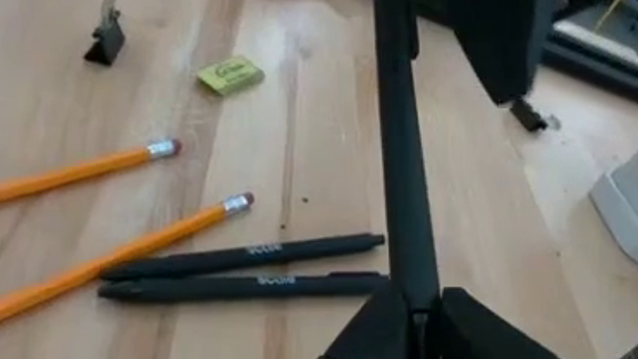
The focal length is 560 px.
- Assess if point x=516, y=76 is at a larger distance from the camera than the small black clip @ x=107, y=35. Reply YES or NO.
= NO
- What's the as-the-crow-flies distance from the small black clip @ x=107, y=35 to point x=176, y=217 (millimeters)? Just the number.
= 129
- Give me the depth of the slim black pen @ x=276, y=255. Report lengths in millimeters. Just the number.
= 268
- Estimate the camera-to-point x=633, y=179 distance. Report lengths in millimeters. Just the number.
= 395
